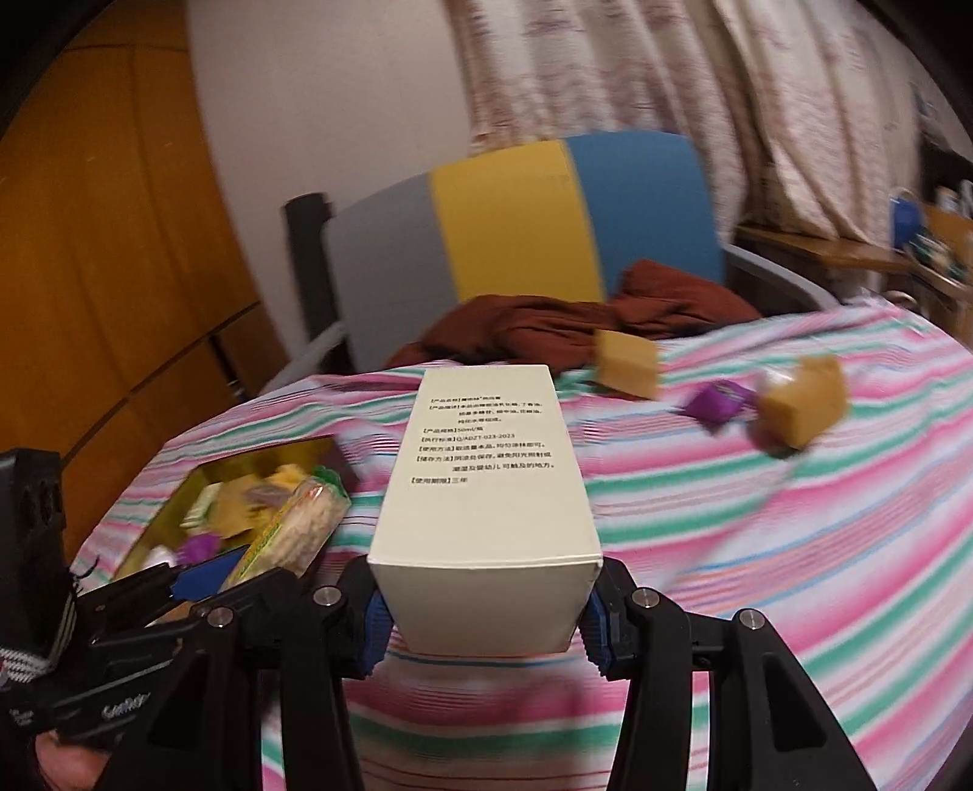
Input: I need the width of the cream box at (487, 487). Give it in centimetres. Format: JSON
Output: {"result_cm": 5.0}
Input: Which of the cream box at (487, 487) and the striped cloth at (761, 548) is the camera farther from? Format: JSON
Output: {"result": "striped cloth"}
